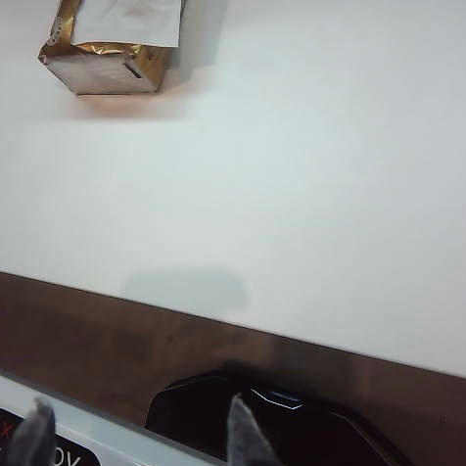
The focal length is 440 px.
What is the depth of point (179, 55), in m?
0.38
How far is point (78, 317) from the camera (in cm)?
134.2
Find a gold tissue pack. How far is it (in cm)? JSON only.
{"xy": [92, 68], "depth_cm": 37.0}
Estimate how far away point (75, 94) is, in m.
0.43
